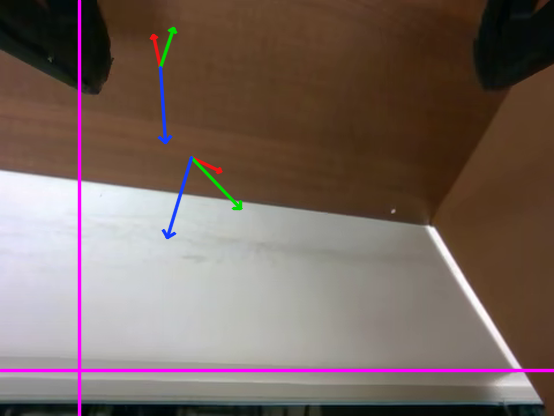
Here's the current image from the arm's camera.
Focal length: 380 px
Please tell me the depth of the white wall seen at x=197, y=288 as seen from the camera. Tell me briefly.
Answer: Close to 60.1 cm.
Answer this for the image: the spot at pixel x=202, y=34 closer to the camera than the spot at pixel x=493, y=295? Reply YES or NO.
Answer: YES.
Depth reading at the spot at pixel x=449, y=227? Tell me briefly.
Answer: It's 83.7 cm away.
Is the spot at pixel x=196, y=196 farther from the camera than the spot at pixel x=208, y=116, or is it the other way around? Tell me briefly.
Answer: The spot at pixel x=196, y=196 is further.
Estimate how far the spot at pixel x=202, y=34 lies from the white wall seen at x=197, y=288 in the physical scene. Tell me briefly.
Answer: Close to 39.7 cm.
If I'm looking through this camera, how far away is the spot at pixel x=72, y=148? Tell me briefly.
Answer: Maybe 68.8 cm.
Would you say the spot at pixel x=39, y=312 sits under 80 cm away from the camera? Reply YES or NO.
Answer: YES.
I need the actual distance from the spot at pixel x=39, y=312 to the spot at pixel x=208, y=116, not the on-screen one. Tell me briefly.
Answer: They're about 39.5 cm apart.
